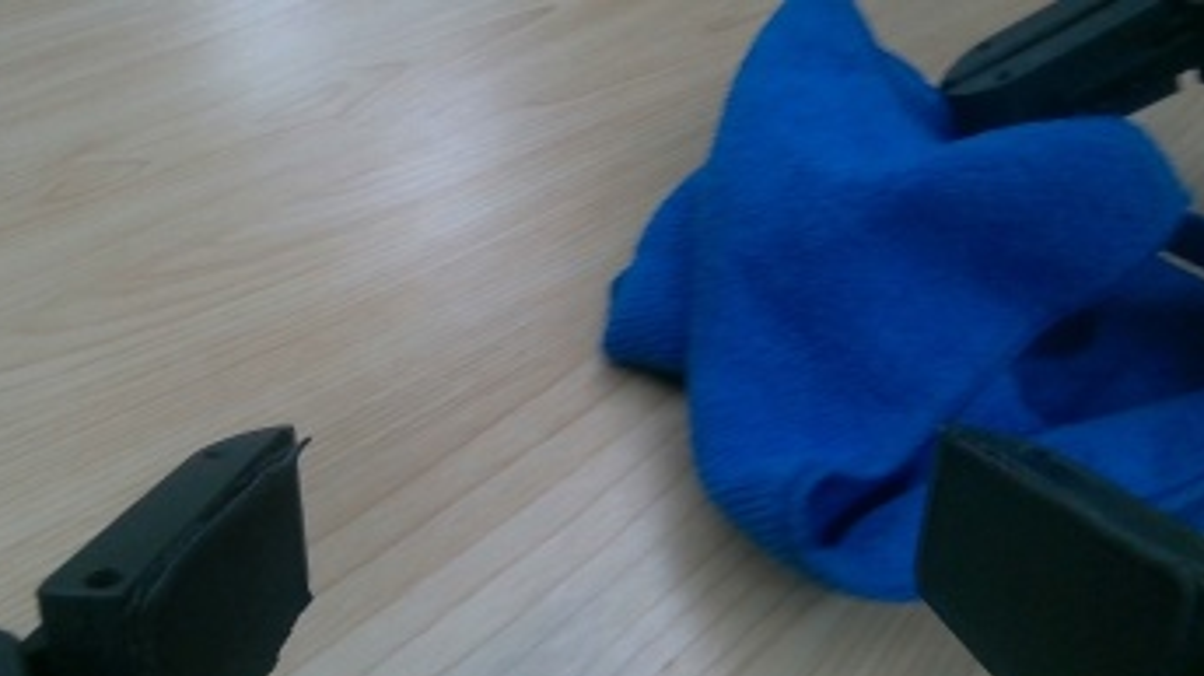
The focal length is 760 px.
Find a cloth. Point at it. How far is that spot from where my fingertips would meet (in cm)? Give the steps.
Where the fingertips would meet: pixel (594, 470), depth ≈ 11.4 cm
Cloth: pixel (908, 299), depth ≈ 15.3 cm
Ahead = object depth - fingertip depth = 15.3 - 11.4 = 3.9 cm
Right of the fingertips ≈ 6.7 cm
Down from the fingertips ≈ -3.2 cm
Straight-line distance = √(ahead² + right² + down²) = √(3.9² + 6.7² + (-3.2)²) = 8.4 cm
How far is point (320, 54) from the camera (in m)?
0.28
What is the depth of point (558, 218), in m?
0.23
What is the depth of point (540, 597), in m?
0.15
